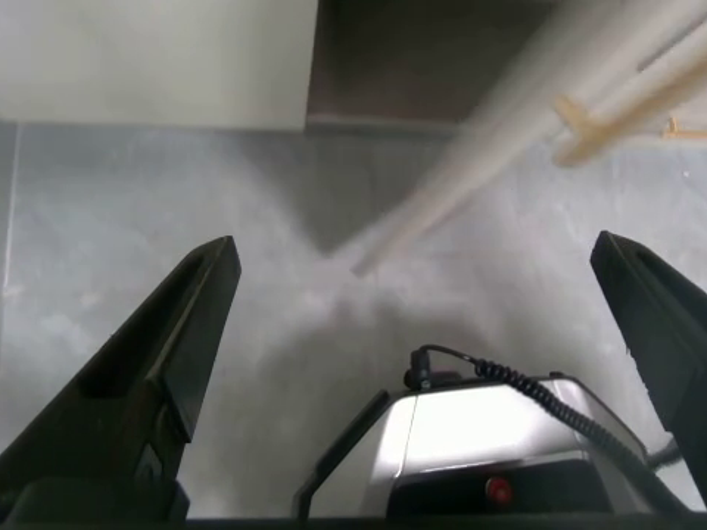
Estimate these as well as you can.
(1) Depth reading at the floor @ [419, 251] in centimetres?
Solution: 82.0 centimeters
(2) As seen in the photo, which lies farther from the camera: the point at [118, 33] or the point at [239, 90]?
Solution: the point at [239, 90]
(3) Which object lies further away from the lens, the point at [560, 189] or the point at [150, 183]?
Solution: the point at [560, 189]
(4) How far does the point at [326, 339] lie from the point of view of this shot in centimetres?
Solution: 76.6 centimeters
